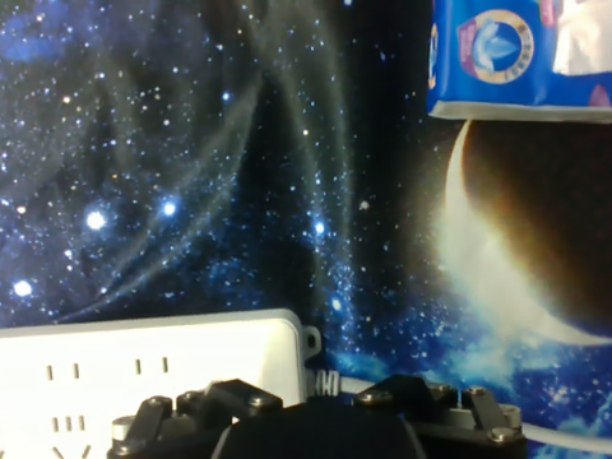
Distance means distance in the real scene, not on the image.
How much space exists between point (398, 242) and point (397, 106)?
0.224 feet

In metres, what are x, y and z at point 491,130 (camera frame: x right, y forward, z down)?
(0.092, 0.283, -0.049)

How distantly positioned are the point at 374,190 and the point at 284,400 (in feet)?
0.363

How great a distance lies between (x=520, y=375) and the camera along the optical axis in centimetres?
29.1

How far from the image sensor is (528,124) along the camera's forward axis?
281 mm

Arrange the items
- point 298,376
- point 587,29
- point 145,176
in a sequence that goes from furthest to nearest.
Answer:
point 145,176 → point 298,376 → point 587,29

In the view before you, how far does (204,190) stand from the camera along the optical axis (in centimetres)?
29.5

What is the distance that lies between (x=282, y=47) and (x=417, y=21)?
0.222 ft

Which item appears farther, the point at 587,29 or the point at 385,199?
the point at 385,199

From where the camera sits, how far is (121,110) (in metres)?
0.296

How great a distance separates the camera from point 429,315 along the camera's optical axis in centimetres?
29.1

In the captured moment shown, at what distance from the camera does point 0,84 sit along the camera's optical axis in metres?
0.300

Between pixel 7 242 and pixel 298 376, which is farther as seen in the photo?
pixel 7 242

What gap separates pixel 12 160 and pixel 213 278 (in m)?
0.119

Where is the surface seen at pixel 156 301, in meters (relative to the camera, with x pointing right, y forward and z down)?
(-0.077, 0.299, 0.037)

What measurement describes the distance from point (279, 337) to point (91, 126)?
0.143 metres

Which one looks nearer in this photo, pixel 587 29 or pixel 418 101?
pixel 587 29

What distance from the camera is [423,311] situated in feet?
0.956

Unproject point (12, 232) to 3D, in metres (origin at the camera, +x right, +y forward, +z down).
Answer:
(-0.151, 0.304, 0.002)

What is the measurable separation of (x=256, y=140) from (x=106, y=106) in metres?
0.078

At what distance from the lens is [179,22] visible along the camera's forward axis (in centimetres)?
29.1

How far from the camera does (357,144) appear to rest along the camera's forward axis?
0.287 metres

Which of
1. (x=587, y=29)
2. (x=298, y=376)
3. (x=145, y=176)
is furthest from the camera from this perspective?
(x=145, y=176)
